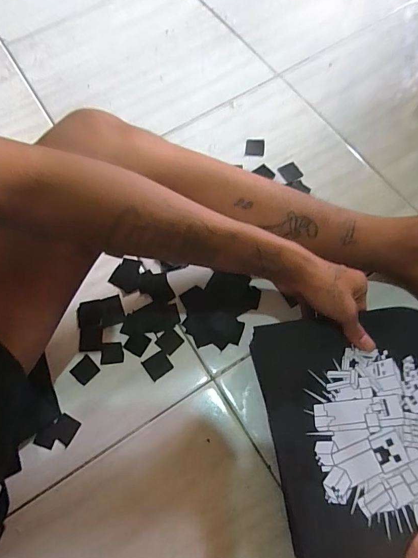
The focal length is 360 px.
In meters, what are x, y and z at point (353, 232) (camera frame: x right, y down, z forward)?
(0.184, -0.059, 0.457)

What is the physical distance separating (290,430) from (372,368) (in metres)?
0.118

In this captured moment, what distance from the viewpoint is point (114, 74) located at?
2.358ft

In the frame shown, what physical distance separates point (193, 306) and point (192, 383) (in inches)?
4.26

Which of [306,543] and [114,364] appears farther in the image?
[114,364]

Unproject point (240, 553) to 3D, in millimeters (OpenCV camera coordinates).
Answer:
(36, 311, 405)

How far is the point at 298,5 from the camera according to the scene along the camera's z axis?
83.6 cm

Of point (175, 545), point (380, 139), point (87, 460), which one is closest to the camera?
point (175, 545)

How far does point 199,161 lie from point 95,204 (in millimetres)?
161

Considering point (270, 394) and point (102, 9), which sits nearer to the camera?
point (270, 394)

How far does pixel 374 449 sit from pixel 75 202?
1.261 feet

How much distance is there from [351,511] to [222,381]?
0.659ft

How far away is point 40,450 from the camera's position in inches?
18.34

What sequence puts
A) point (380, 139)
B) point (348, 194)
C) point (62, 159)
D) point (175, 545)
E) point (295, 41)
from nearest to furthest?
point (62, 159) → point (175, 545) → point (348, 194) → point (380, 139) → point (295, 41)

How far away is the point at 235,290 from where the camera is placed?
0.526 m

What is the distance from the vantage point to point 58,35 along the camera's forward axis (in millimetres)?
767

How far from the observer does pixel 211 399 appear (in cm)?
47.2

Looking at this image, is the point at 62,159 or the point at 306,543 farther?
the point at 306,543

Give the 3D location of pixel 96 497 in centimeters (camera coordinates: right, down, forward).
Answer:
(-13.7, 26.7, 44.4)

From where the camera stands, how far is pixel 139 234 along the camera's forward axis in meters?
0.336

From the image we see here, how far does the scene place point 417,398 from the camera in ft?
1.308

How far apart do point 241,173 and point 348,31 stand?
588 mm

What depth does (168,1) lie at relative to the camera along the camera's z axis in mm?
780
